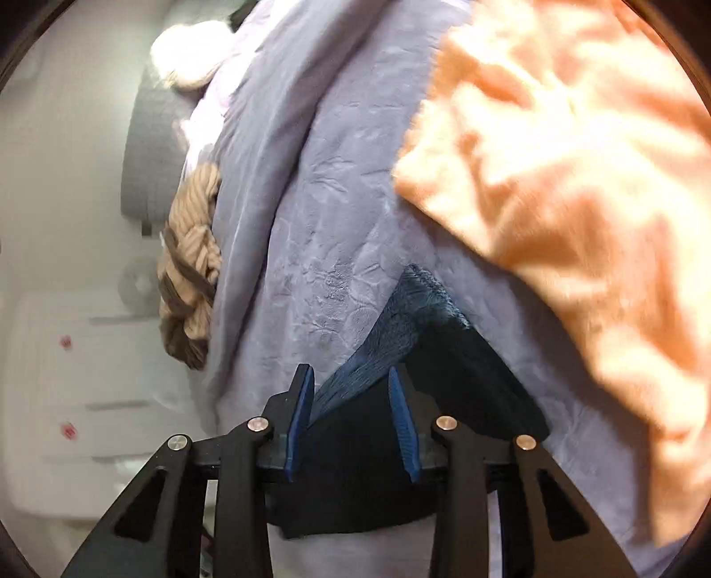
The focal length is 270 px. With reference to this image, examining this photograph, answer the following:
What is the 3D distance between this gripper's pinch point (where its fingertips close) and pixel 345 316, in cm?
13.4

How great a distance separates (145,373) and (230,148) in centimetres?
180.2

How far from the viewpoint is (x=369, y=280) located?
0.768 feet

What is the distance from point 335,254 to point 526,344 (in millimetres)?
188

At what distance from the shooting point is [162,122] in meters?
0.95

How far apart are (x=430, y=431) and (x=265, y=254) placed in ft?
1.17

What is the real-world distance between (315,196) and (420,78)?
0.17 metres

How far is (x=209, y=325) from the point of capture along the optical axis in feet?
2.06

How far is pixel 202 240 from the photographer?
1.834ft

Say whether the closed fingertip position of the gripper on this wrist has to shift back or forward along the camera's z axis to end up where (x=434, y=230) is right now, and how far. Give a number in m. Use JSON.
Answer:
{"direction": "forward", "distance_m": 0.056}

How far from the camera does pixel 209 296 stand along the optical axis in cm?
58.9

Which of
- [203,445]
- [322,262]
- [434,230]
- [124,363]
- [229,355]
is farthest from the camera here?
[124,363]

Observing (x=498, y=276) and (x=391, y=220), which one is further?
(x=391, y=220)

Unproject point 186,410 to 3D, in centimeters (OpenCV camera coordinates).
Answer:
(-116.4, 75.9, 158.6)

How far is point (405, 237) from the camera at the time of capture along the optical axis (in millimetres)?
205

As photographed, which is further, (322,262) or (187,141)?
(187,141)

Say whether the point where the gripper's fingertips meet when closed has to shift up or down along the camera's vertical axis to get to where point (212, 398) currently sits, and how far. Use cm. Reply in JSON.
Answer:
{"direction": "down", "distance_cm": 24.5}

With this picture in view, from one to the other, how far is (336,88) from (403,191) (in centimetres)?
17.7

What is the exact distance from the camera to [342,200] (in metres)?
0.25

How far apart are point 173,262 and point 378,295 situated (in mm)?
564

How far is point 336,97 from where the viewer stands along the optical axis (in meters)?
0.24

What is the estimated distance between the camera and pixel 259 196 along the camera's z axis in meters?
0.32

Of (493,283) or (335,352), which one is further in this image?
(335,352)

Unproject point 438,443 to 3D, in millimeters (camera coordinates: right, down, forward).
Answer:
(26, 41, 69)

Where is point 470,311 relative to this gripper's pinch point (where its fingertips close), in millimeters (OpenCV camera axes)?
(79, -31, 41)

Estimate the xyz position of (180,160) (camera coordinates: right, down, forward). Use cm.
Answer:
(-95.1, -79.3, 115.6)

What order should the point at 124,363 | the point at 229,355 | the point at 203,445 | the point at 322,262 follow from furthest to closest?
the point at 124,363 > the point at 229,355 > the point at 322,262 > the point at 203,445
